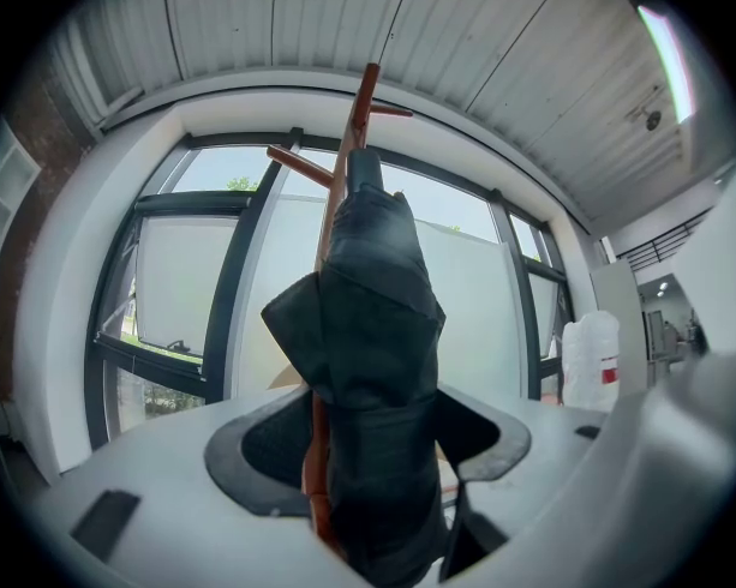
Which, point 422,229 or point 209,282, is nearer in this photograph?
point 209,282

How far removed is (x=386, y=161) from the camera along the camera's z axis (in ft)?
3.679

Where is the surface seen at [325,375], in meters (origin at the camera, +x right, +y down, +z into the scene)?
(-0.021, 0.041, 0.085)

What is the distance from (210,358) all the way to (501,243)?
6.152 feet

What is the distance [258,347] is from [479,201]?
1896 mm

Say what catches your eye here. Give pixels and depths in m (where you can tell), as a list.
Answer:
- coat stand [364,99]
- folded black umbrella [375,304]: 0.082 m

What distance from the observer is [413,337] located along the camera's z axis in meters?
0.084

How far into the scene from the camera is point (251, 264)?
0.709 meters

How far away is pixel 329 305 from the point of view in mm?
85

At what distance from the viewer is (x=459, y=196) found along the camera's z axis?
50.09 inches

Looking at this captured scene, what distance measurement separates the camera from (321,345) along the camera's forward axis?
0.280 feet

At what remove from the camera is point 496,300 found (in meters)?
1.029

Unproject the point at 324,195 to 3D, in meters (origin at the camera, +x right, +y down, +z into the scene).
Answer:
(-0.256, -0.584, 0.972)

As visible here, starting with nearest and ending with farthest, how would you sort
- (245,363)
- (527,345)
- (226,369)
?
(226,369)
(245,363)
(527,345)

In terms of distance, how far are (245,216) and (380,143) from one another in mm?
1019

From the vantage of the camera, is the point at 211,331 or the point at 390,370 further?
the point at 211,331

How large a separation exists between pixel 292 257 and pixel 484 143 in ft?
5.192

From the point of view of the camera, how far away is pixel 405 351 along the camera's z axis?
83 mm
